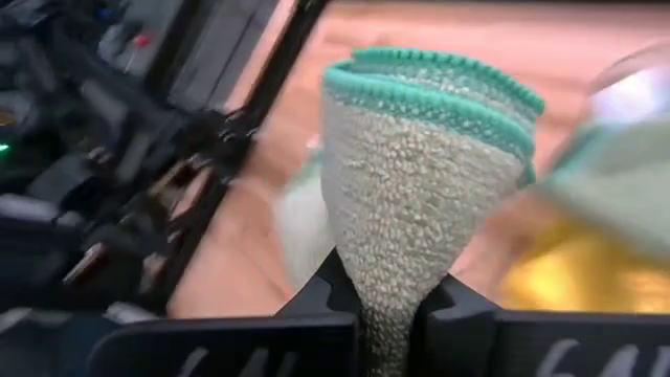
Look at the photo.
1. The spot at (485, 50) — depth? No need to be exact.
Around 44 cm.
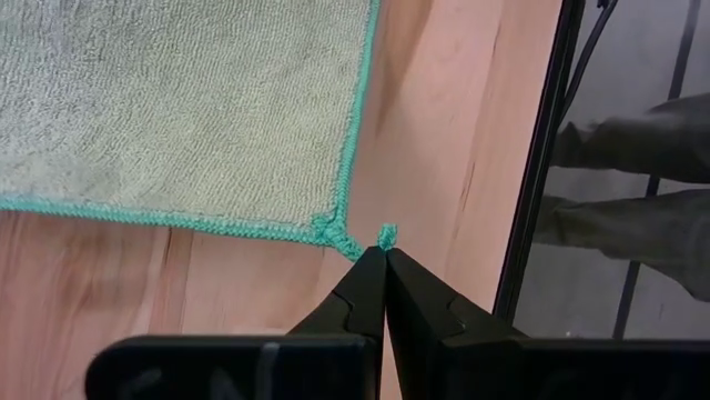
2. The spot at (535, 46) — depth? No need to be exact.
Around 27 cm.
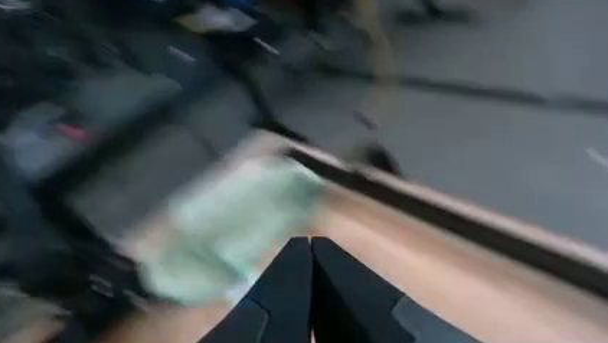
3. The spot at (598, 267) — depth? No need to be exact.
Around 41 cm.
